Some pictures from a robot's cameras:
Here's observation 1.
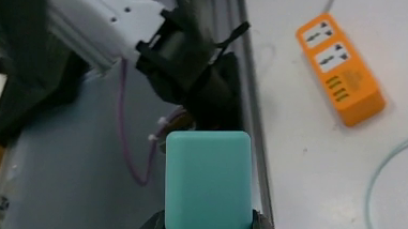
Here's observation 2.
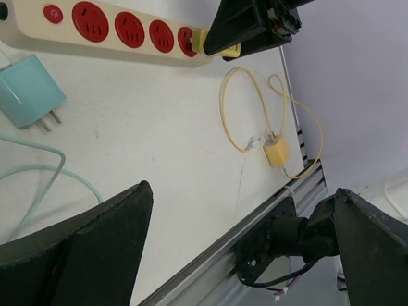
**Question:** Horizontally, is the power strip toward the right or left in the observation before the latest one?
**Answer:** right

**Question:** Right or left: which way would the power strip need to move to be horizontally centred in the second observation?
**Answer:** right

